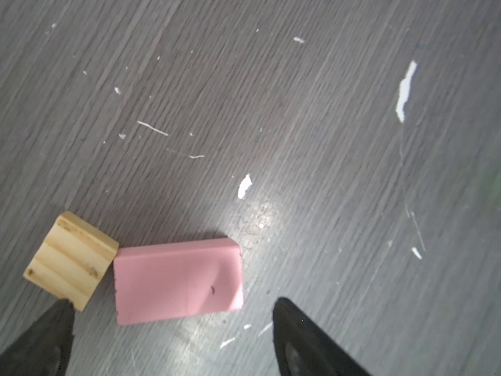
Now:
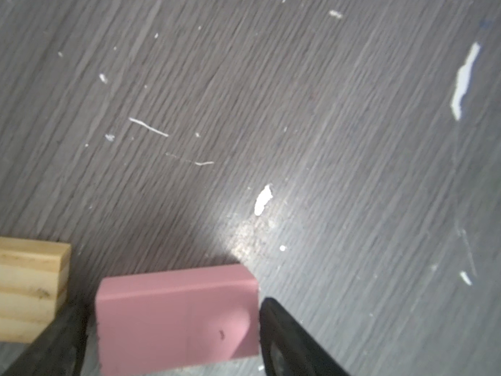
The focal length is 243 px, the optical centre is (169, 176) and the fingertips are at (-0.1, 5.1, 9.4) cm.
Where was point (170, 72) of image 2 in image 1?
[169, 85]
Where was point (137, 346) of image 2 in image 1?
[145, 298]
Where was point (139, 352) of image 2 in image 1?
[146, 302]
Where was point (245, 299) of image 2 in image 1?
[232, 263]
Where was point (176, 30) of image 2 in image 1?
[173, 53]
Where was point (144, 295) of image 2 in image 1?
[150, 257]
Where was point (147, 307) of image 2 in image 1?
[152, 266]
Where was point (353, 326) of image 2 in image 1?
[322, 293]
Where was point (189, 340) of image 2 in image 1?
[187, 293]
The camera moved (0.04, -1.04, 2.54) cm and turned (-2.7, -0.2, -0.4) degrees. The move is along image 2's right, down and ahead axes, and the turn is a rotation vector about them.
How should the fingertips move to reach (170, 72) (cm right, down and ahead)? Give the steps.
Match in image 1: (169, 85)
Lens distortion: small
Without the rotation = (169, 85) rotated by (2.7, 0.2, 0.4) degrees = (171, 72)
Shift in x = 171 - 170 = 1 px, too small to triangulate
Depth ≈ 9.7 cm
Right of the camera ≈ 0.1 cm
Down from the camera ≈ -3.9 cm
Offset = (right, down, depth) - fingertips = (0.1, -3.9, 9.7) - (-0.1, 5.1, 9.4) = (0.2, -9.0, 0.3) cm
Between the fingers? no
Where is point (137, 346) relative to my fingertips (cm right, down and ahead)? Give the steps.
Match in image 1: (145, 298)
Lens distortion: small
Without the rotation = (145, 298) rotated by (2.7, 0.2, 0.4) degrees = (146, 284)
Shift in y = 284 - 346 = -62 px
Pixels from centre = 284 - 176 = 108 px
Depth = (focal length · move down - pixels from centre · move ahead) / shift = (243 · (-1.04) - 108 · 2.54) / (-62) = (-252.72 - 274.32) / (-62) = -527.04 / (-62) = 8.5 cm
Right of the camera ≈ -1.1 cm
Down from the camera ≈ 5.6 cm
Offset = (right, down, depth) - fingertips = (-1.1, 5.6, 8.5) - (-0.1, 5.1, 9.4) = (-1.0, 0.5, -0.9) cm
Between the fingers? yes
